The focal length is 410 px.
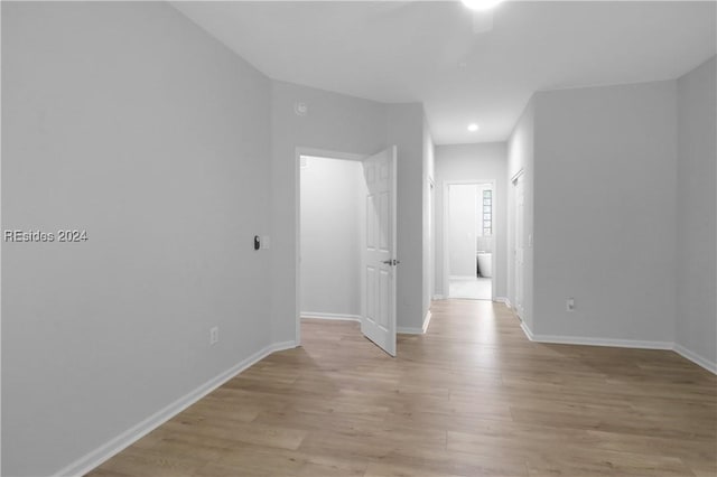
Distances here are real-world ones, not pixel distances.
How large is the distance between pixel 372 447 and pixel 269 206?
2527 mm

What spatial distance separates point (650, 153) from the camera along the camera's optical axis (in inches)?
167

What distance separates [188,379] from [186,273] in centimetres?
75

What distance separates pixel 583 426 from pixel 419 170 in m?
3.18

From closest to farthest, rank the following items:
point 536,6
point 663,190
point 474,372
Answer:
point 536,6
point 474,372
point 663,190

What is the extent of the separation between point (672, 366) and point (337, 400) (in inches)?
122

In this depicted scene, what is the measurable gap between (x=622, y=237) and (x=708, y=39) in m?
1.90

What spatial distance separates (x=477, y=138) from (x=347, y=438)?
5615 mm

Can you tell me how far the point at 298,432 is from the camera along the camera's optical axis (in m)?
2.49

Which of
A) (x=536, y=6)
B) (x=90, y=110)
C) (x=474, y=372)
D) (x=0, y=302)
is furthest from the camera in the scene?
(x=474, y=372)

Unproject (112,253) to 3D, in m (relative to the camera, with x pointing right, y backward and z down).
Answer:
(-1.36, -2.26, 0.08)

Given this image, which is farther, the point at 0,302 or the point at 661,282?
the point at 661,282

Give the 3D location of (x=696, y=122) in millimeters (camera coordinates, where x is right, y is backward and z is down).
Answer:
(3187, -3850, -1094)

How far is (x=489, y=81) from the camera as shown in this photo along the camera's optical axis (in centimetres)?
417

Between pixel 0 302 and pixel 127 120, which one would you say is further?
pixel 127 120

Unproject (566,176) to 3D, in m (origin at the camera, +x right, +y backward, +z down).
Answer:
(2.27, -4.45, -0.68)

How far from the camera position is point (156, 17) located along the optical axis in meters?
2.55

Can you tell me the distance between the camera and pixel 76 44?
2021 mm

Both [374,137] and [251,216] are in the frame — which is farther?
[374,137]

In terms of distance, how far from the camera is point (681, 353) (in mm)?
4055

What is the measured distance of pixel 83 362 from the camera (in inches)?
81.7

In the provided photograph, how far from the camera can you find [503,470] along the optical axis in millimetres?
2090

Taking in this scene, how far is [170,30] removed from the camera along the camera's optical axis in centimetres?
268
